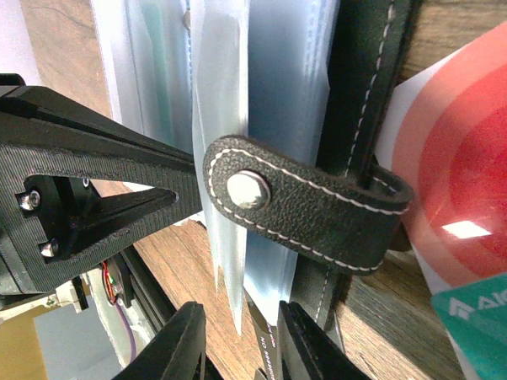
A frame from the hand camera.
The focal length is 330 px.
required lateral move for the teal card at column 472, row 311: right
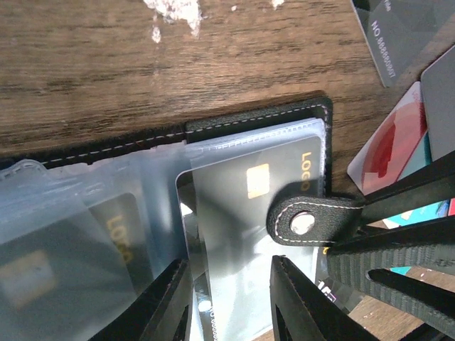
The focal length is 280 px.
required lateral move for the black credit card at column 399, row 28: right
